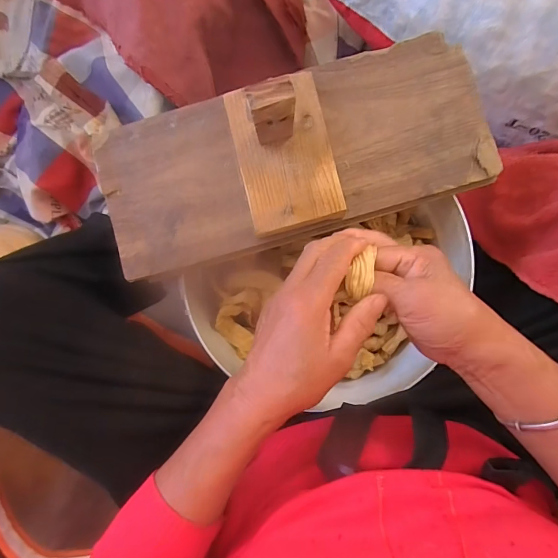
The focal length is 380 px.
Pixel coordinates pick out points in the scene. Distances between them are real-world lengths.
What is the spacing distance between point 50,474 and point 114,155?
425 mm

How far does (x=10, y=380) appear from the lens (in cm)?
29.5

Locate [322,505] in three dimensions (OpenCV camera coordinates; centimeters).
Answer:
(2.9, 15.3, 25.5)

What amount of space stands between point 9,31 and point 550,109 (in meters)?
0.874

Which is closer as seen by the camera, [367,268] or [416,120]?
[367,268]

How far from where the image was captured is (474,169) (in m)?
0.372

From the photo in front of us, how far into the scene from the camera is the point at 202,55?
0.580m

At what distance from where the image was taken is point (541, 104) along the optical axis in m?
0.482

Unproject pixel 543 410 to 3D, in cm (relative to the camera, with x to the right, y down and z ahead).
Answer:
(17.9, 8.9, 25.6)

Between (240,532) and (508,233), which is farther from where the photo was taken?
(508,233)

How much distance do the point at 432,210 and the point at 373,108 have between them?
143 mm

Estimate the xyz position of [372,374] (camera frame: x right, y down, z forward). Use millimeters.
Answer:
(116, 118, 470)

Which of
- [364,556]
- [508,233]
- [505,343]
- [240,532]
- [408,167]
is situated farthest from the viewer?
[508,233]

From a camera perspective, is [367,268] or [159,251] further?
[159,251]

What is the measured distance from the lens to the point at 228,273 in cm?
48.6

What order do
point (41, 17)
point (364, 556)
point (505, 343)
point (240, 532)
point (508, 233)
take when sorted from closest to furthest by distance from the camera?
point (364, 556)
point (505, 343)
point (240, 532)
point (508, 233)
point (41, 17)

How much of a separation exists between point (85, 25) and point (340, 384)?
69.6cm

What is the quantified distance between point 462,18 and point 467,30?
16 mm

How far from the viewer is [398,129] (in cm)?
37.7

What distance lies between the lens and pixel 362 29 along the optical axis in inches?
23.48

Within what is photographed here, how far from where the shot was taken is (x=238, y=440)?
252 millimetres

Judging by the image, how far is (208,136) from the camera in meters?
0.385

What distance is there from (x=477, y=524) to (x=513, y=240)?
32.0cm
